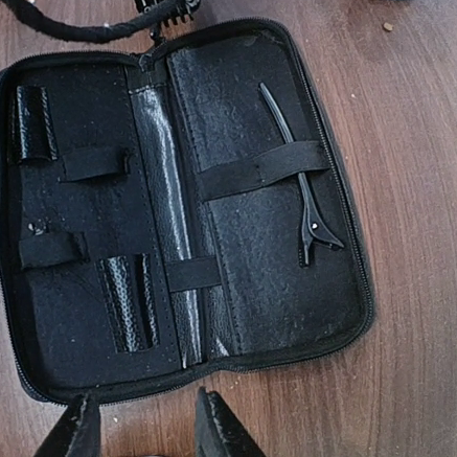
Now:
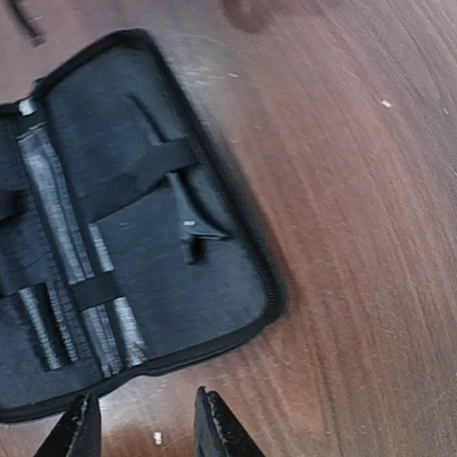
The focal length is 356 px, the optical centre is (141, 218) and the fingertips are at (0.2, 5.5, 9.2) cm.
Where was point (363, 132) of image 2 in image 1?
[449, 181]
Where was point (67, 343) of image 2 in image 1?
[151, 325]
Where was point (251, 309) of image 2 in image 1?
[345, 321]
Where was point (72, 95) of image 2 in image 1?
[199, 66]
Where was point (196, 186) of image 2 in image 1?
[318, 191]
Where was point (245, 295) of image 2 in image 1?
[342, 306]
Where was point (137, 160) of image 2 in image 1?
[264, 151]
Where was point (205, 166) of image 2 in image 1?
[334, 174]
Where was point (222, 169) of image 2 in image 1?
[343, 181]
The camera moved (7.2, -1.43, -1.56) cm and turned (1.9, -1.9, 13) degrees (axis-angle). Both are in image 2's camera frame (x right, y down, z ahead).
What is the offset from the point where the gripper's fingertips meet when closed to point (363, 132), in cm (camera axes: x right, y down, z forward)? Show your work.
In image 1: (449, 181)
Lens distortion: too large to triangulate
Depth ≈ 20.0 cm
Right of the camera ≈ 14.8 cm
Down from the camera ≈ -5.8 cm
From the fingertips = (right, down, depth) − fingertips = (14.8, -5.8, 20.0) − (0.2, 5.5, 9.2) = (14.6, -11.3, 10.8) cm
Would closing now pinch that exact spot? no
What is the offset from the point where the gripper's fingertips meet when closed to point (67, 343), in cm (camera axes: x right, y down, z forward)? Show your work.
In image 1: (151, 325)
Lens distortion: small
Corrected for the turn = (151, 325) rotated by (-1.9, 1.9, -13) degrees = (188, 332)
Shift in x = 188 − 67 = 121 px
Pixels from centre = 188 − 141 = 47 px
Depth = (focal length × move right − pixels from centre × move ahead) / shift = (356 × 7.2 − 47 × (-1.56)) / 121 = (2563.2 − (-73.32)) / 121 = 2636.52 / 121 = 21.8 cm
Right of the camera ≈ -4.8 cm
Down from the camera ≈ 8.1 cm
From the fingertips = (right, down, depth) − fingertips = (-4.8, 8.1, 21.8) − (0.2, 5.5, 9.2) = (-5.0, 2.6, 12.6) cm
Would closing now pinch that exact spot? no
